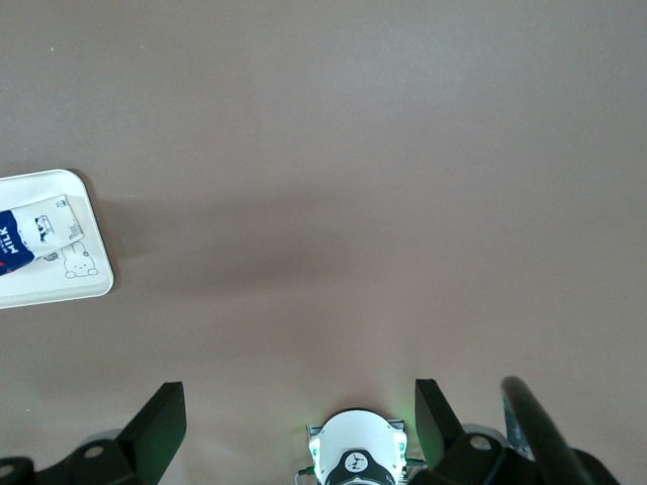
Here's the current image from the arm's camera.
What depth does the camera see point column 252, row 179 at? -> 616 millimeters
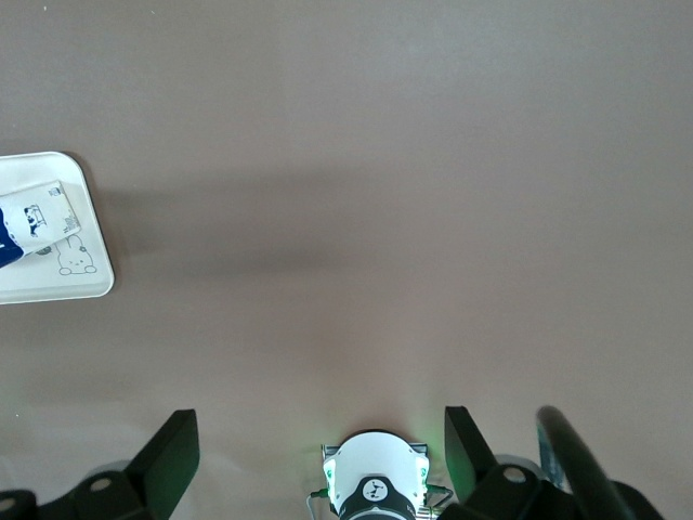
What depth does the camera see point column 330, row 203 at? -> 592 millimeters
